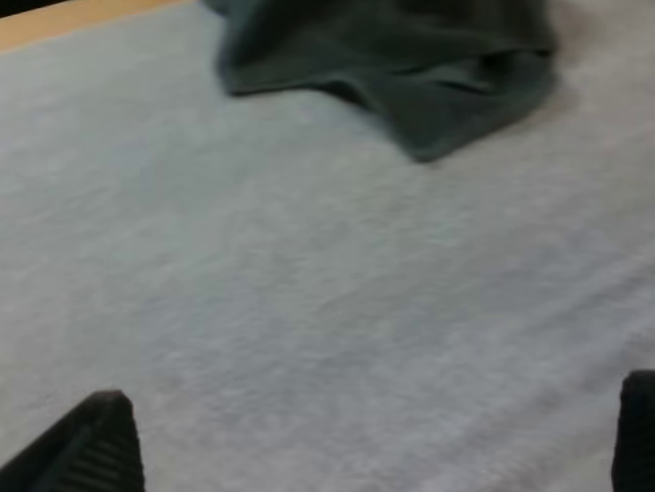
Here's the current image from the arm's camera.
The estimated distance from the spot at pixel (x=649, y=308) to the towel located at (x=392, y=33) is 27.4 centimetres.
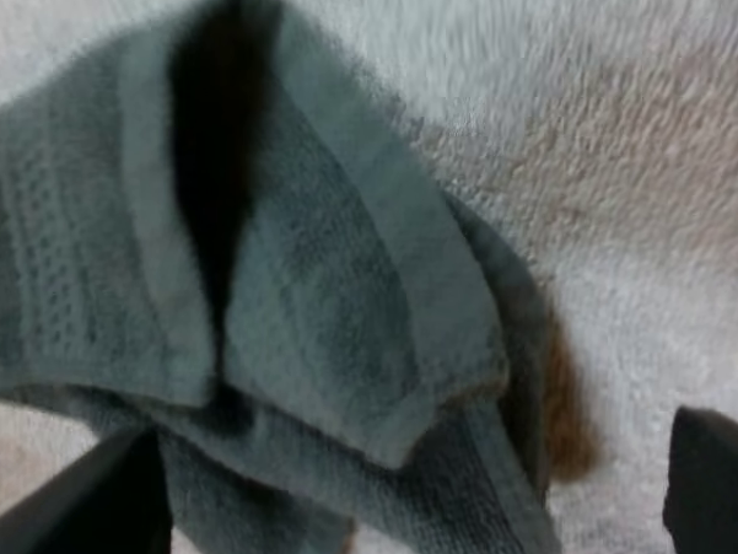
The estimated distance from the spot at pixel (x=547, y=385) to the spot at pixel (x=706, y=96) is 8.8 centimetres.
